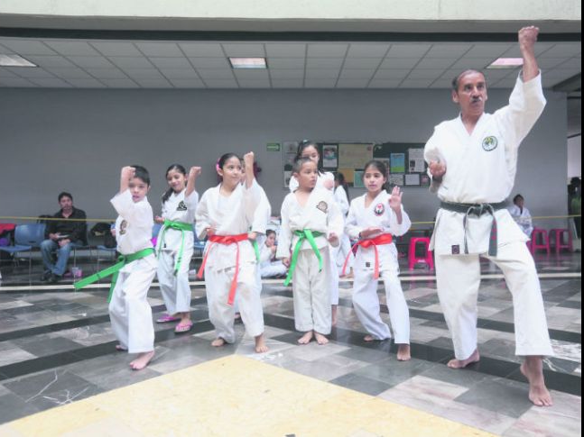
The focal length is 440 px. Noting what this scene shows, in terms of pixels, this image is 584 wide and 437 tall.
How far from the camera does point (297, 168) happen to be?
10.6 ft

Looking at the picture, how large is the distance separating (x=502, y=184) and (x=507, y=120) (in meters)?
0.33

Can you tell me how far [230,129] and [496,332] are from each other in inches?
270

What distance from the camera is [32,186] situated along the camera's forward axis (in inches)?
347

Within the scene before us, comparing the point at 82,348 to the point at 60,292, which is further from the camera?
the point at 60,292

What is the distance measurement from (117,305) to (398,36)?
5725 mm

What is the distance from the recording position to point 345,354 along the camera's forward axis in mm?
2832

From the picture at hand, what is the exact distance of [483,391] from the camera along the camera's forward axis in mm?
2212

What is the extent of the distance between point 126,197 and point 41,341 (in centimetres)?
144

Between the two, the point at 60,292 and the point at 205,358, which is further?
the point at 60,292

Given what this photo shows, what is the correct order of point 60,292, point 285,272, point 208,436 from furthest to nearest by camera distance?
point 285,272, point 60,292, point 208,436

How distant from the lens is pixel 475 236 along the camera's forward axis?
228cm

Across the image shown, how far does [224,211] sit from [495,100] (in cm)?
827

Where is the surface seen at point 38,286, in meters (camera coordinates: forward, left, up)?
(5.65, 3.29, -0.89)

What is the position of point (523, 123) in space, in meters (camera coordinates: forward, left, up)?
(2.21, -1.17, 0.48)

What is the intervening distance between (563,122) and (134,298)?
9.84 m

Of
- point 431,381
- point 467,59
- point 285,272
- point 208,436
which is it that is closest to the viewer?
point 208,436

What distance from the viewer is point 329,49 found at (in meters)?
6.91

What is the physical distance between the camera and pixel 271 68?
7.85 metres

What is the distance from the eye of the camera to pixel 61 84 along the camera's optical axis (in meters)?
8.54

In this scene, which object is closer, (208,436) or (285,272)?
(208,436)

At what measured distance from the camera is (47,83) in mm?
8475

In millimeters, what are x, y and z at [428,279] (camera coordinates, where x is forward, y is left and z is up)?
(5896, -1836, -827)
